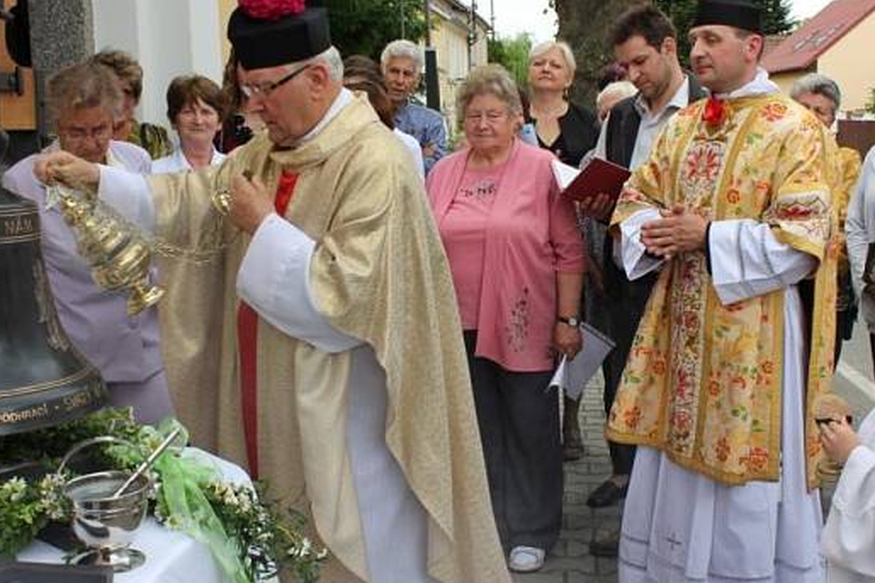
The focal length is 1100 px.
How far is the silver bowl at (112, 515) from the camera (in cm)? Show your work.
Edge pixels: (114, 470), (114, 571)
Actual span ≈ 16.5 cm
Span in pixels = 571 − 470 = 101 px
Depth = focal length × actual span / span in pixels = 1100 × 16.5 / 101 = 179.7 cm
